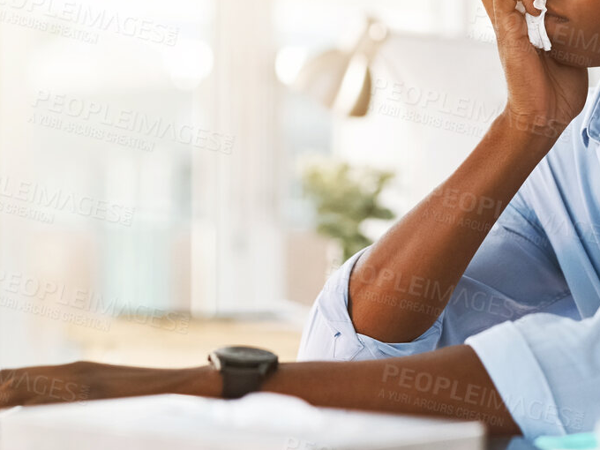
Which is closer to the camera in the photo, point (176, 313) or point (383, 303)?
point (383, 303)

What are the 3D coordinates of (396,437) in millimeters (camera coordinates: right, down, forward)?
(46, 100, 653)

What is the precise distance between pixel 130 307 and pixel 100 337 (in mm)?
866

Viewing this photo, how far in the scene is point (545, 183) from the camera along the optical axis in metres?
1.49

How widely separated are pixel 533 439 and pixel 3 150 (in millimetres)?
2907

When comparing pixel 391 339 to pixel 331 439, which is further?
pixel 391 339

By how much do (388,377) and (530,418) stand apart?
10 centimetres

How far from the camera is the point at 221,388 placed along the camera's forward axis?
3.10 feet

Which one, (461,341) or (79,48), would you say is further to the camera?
(79,48)

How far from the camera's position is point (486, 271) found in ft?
4.76

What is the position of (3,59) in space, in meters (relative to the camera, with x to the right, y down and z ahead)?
(-0.77, -0.43, 3.65)

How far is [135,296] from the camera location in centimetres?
388

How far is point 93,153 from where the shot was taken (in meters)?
3.75

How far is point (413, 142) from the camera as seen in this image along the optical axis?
2101 millimetres

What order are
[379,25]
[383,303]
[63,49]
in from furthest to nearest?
1. [63,49]
2. [379,25]
3. [383,303]

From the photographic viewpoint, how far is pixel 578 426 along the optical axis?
36.2 inches

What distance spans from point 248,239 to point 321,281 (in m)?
0.24

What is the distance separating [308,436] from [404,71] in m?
1.43

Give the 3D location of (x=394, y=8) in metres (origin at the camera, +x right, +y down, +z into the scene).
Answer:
(0.29, -0.66, 4.18)

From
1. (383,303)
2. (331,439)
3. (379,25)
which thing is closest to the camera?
(331,439)

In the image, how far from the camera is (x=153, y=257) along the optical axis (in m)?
3.90

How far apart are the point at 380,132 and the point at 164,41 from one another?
26.4 inches

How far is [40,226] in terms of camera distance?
12.2ft
